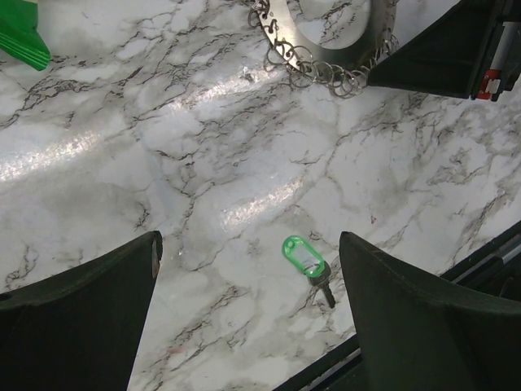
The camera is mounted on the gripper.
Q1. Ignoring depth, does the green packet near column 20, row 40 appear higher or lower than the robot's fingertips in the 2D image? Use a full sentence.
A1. In the 2D image, the green packet near column 20, row 40 appears higher than the robot's fingertips.

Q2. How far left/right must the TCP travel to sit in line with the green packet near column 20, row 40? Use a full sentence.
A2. The left/right displacement of the green packet near column 20, row 40 relative to the tool tip is 133 millimetres left.

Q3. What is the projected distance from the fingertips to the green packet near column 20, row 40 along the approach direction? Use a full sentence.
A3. The approach-axis offset between the TCP and the green packet near column 20, row 40 is 106 millimetres.

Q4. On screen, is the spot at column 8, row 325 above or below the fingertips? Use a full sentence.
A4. The spot at column 8, row 325 appears below the fingertips in the shot.

